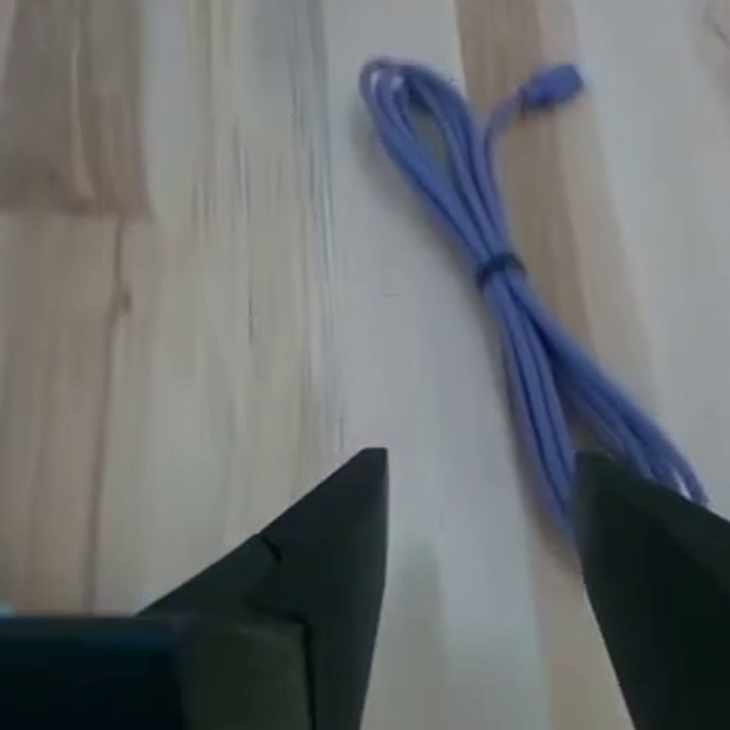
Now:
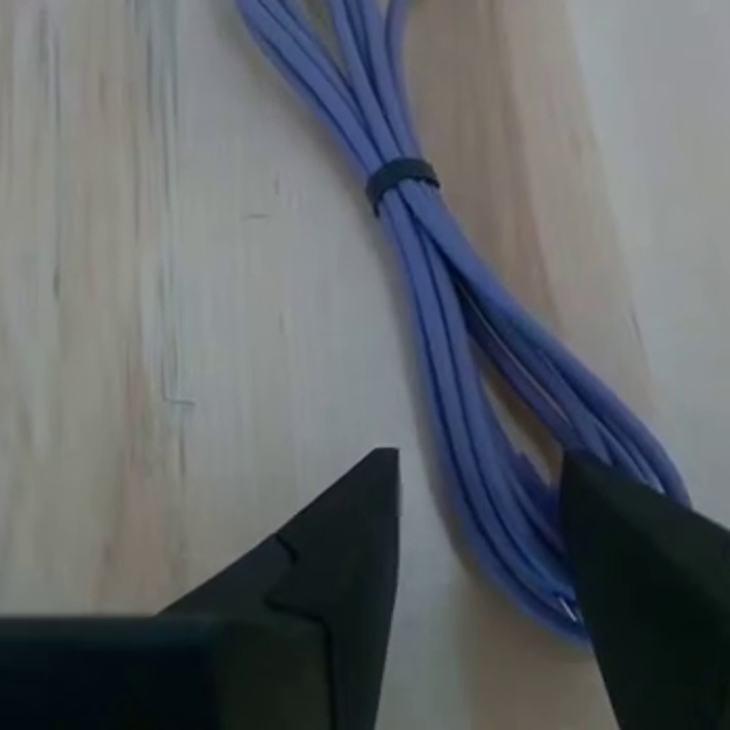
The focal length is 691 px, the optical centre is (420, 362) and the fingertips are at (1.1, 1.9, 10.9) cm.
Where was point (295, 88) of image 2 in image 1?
[422, 198]
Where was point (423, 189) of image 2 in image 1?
[521, 278]
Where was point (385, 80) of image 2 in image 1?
[489, 196]
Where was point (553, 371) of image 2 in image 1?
[605, 410]
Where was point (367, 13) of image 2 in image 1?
[475, 147]
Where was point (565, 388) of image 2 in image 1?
[619, 418]
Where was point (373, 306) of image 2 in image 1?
[475, 361]
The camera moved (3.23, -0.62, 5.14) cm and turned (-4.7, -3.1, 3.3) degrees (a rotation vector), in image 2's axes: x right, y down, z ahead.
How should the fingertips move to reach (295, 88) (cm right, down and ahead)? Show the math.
Same point in image 1: (422, 198)
Lens distortion: small
Without the rotation = (422, 198) rotated by (4.7, 3.1, -3.3) degrees = (449, 136)
Parallax in x = 449 − 295 = 154 px
Pixels from centre = 449 − 420 = 29 px
Depth = (focal length × move right − pixels from centre × move ahead) ÷ parallax = (691 × 3.23 − 29 × 5.14) ÷ 154 = (2231.93 − 149.06) ÷ 154 = 2082.87 ÷ 154 = 13.5 cm
Right of the camera = (x − centre x) × depth ÷ focal length = (295 − 420) × 13.5 ÷ 691 = -2.4 cm
Down from the camera = (y − centre y) × depth ÷ focal length = (88 − 362) × 13.5 ÷ 691 = -5.4 cm
Offset = (right, down, depth) − fingertips = (-2.4, -5.4, 13.5) − (1.1, 1.9, 10.9) = (-3.5, -7.3, 2.6) cm
Between the fingers? no
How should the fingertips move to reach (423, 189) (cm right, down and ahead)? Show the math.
Same point in image 1: (521, 278)
Lens distortion: small
Without the rotation = (521, 278) rotated by (4.7, 3.1, -3.3) degrees = (554, 212)
Parallax in x = 554 − 423 = 131 px
Pixels from centre = 554 − 420 = 134 px
Depth = (focal length × move right − pixels from centre × move ahead) ÷ parallax = (691 × 3.23 − 134 × 5.14) ÷ 131 = (2231.93 − 688.76) ÷ 131 = 1543.17 ÷ 131 = 11.8 cm
Right of the camera = (x − centre x) × depth ÷ focal length = (423 − 420) × 11.8 ÷ 691 = 0.1 cm
Down from the camera = (y − centre y) × depth ÷ focal length = (189 − 362) × 11.8 ÷ 691 = -3.0 cm
Offset = (right, down, depth) − fingertips = (0.1, -3.0, 11.8) − (1.1, 1.9, 10.9) = (-1.0, -4.9, 0.9) cm
Between the fingers? no
